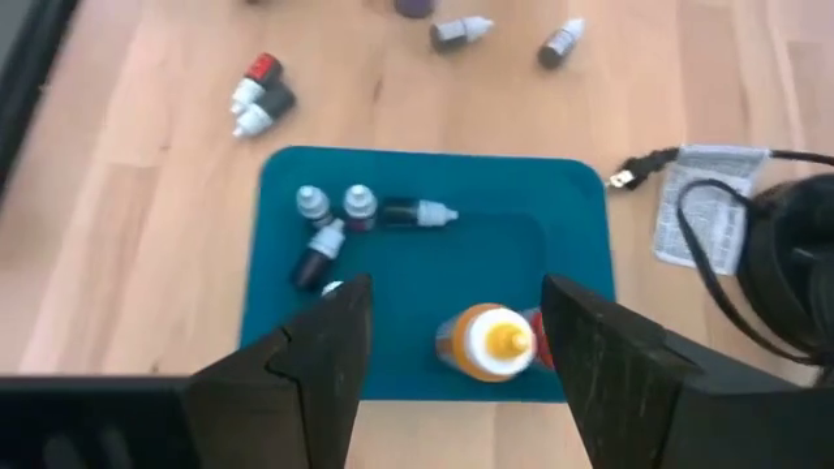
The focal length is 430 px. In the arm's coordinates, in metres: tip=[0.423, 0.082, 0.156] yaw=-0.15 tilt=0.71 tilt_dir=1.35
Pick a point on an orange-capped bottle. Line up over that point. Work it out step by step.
Orange-capped bottle: pixel (485, 341)
Going straight down, the gripper lands at: (421, 355)
Gap right in the picture ~ 0.019 m
Gap up in the picture ~ -0.001 m
Picture right, in the arm's axes = (cos(yaw), sin(yaw)) = (cos(-0.15), sin(-0.15)) = (0.989, -0.149)
Picture up, in the arm's axes = (-sin(yaw), cos(yaw)) = (0.149, 0.989)
Move = gap right * picture right + gap up * picture up = 0.019 * (0.989, -0.149) + (-0.001) * (0.149, 0.989) = (0.019, -0.004) m
New position = tip + move = (0.423, 0.082) + (0.019, -0.004) = (0.442, 0.078) m
Distance to move = sqrt(0.019**2 + (-0.004)**2) = 0.019 m
Lined up before the move (within 0.02 m)? 0.019 < 0.02, so yes
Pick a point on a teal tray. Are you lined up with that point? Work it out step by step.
Teal tray: pixel (430, 282)
Going straight down, the gripper lands at: (421, 355)
Gap right in the picture ~ 0.005 m
Gap up in the picture ~ 0.046 m
Picture right, in the arm's axes = (cos(yaw), sin(yaw)) = (cos(-0.15), sin(-0.15)) = (0.989, -0.149)
Picture up, in the arm's axes = (-sin(yaw), cos(yaw)) = (0.149, 0.989)
Move = gap right * picture right + gap up * picture up = 0.005 * (0.989, -0.149) + 0.046 * (0.149, 0.989) = (0.012, 0.045) m
New position = tip + move = (0.423, 0.082) + (0.012, 0.045) = (0.435, 0.127) m
Distance to move = sqrt(0.012**2 + 0.045**2) = 0.047 m
Lined up (within 0.02 m)? 0.047 >= 0.02, so no
